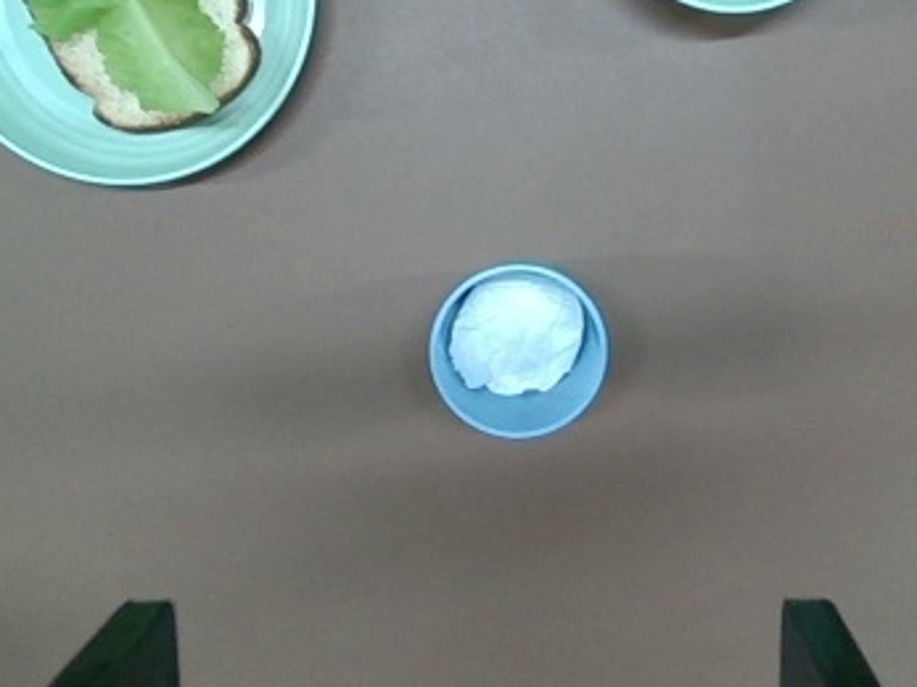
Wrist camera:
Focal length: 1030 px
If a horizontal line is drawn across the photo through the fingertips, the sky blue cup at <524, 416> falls above it.
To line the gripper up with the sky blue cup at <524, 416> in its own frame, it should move 0.002 metres left and 0.055 metres down.
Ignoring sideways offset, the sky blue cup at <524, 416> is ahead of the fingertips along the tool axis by 0.334 metres.
